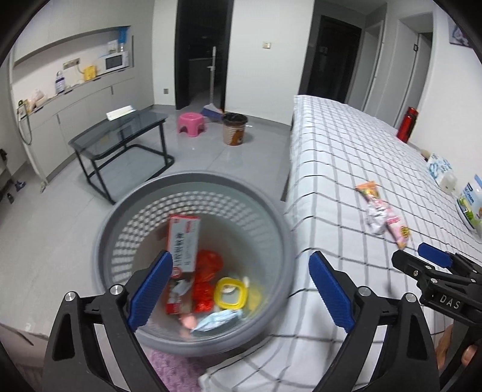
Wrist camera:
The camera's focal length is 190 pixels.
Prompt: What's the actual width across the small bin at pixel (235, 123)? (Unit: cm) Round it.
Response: Something like 21cm.

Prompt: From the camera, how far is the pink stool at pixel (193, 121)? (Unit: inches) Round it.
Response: The depth is 69in.

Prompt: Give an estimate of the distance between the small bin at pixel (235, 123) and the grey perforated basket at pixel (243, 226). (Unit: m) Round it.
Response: The distance is about 1.50m.

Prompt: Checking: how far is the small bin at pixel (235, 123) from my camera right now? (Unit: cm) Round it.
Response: It's 161cm away.

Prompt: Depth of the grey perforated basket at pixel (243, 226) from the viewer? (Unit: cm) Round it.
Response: Looks like 33cm.

